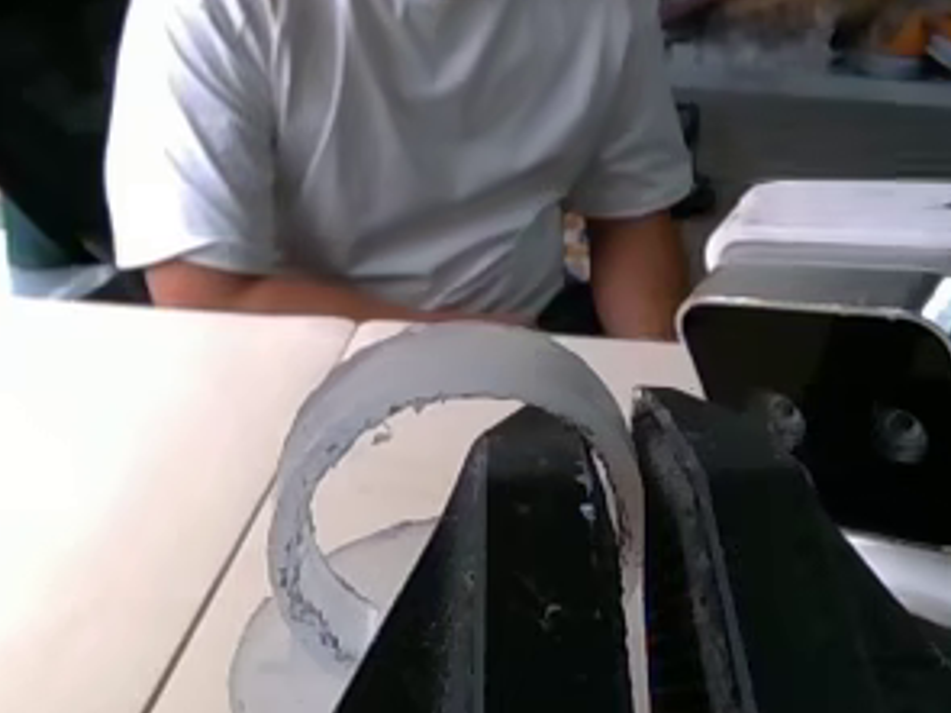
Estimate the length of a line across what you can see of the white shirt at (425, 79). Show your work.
Real size ~ 46.4 cm
Opposite edges: (124, 37), (670, 114)
Size in pixels = sqrt((670 - 124)**2 + (114 - 37)**2) = 551 px
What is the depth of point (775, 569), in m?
0.073
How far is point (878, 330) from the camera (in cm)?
15.6
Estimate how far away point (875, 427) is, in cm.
16.6
